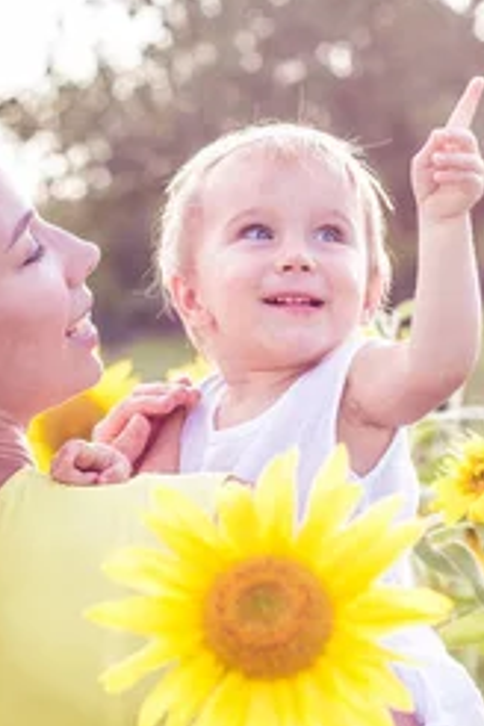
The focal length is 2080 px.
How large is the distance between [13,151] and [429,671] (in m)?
0.51

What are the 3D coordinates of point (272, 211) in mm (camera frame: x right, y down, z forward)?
(28, -139, 1915)

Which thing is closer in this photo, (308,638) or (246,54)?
(308,638)

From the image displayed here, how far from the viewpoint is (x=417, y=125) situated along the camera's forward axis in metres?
13.9

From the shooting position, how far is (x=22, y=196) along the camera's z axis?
1.48 meters

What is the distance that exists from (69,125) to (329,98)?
5.81ft

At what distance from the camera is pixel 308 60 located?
14.3m

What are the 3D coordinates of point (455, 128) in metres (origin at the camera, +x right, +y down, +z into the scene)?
(0.16, -0.18, 1.61)

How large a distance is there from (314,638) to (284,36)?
44.7 feet

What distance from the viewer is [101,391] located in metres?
2.50

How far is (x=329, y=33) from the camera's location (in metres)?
14.0

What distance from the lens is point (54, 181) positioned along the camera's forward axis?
13486 mm

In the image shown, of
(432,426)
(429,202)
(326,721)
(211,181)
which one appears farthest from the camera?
(432,426)

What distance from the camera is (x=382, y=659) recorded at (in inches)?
37.9

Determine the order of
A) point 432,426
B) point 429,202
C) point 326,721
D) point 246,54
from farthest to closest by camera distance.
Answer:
1. point 246,54
2. point 432,426
3. point 429,202
4. point 326,721

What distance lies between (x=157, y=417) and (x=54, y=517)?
2.14 feet

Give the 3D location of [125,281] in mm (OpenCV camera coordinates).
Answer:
(-797, -555, 14228)

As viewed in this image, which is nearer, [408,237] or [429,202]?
[429,202]

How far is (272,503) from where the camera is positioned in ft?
3.17

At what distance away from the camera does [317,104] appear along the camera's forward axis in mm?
14077

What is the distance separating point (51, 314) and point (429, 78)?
42.2 feet

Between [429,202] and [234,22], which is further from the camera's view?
[234,22]

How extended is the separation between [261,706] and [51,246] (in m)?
0.58
